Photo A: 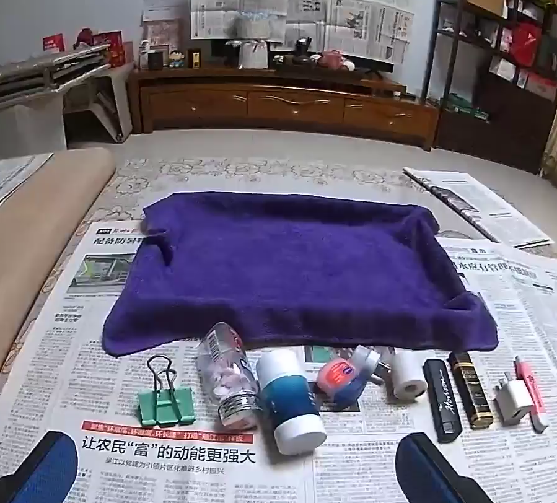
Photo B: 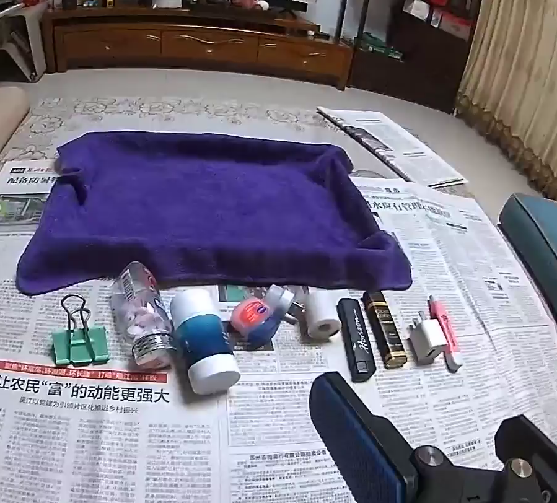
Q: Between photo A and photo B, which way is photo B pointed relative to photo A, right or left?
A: Right.
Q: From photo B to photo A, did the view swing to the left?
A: Yes.
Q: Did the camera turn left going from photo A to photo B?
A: No.
